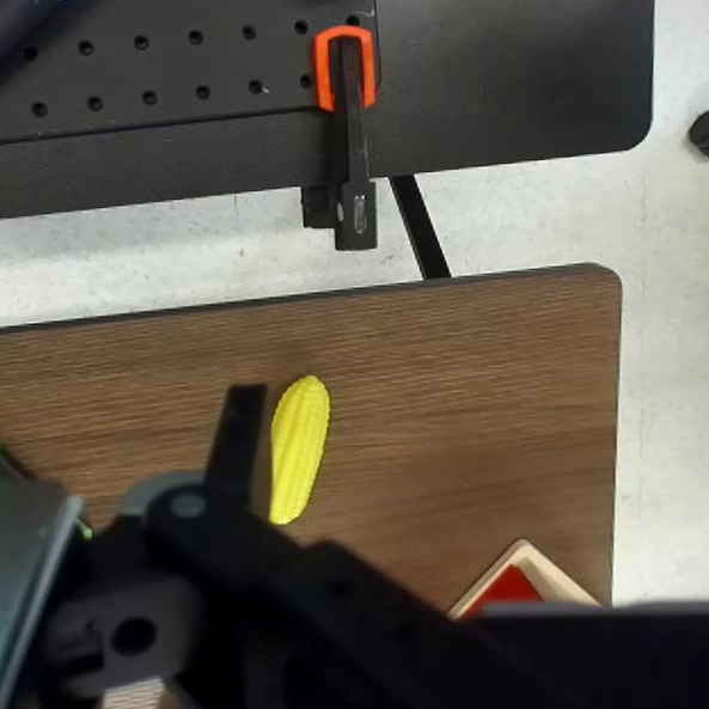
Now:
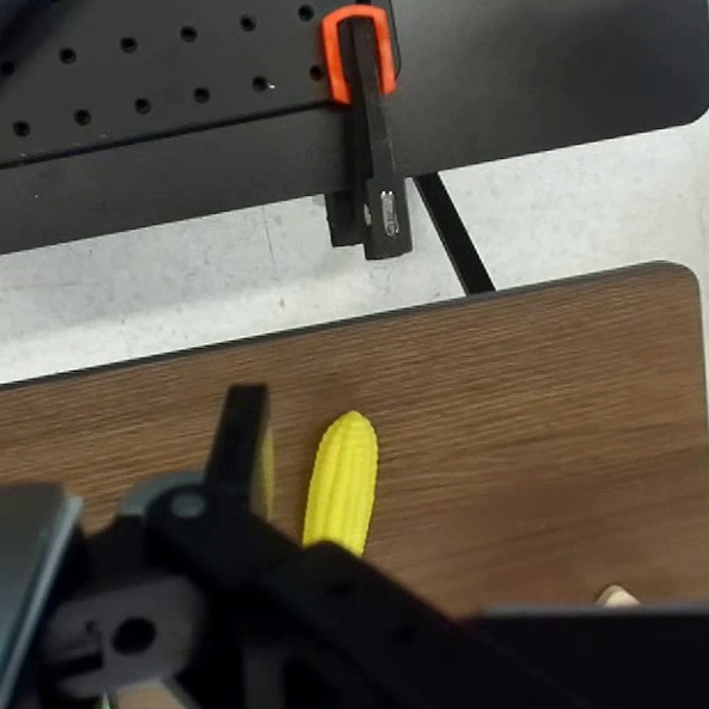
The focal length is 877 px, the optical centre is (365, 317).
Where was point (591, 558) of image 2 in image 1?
[504, 515]
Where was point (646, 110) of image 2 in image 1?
[590, 136]
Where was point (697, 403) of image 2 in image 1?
[610, 389]
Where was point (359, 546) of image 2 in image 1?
[306, 492]
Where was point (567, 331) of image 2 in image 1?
[504, 319]
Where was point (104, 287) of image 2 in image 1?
[71, 222]
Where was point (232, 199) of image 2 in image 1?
[221, 184]
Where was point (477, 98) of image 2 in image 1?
[444, 114]
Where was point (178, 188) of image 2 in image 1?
[174, 171]
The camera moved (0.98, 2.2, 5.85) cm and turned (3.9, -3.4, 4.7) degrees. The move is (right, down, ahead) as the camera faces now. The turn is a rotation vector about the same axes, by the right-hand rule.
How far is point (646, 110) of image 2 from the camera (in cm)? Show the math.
In image 1: (590, 136)
Lens distortion: small
Corrected for the turn = (590, 136) rotated by (-3.9, 3.4, -4.7) degrees = (630, 175)
Disparity in y = 175 − 110 = 65 px
Pixels from centre = 175 − 317 = -142 px
Depth = (focal length × move down − pixels from centre × move ahead) / disparity = (877 × 2.2 − (-142) × 5.85) / 65 = (1929.4 − (-830.7)) / 65 = 2760.1 / 65 = 42.5 cm
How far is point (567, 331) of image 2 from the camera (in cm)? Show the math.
In image 1: (504, 319)
Lens distortion: small
Corrected for the turn = (504, 319) rotated by (-3.9, 3.4, -4.7) degrees = (560, 365)
Disparity in y = 365 − 331 = 34 px
Pixels from centre = 365 − 317 = 48 px
Depth = (focal length × move down − pixels from centre × move ahead) / disparity = (877 × 2.2 − 48 × 5.85) / 34 = (1929.4 − 280.8) / 34 = 1648.6 / 34 = 48.5 cm
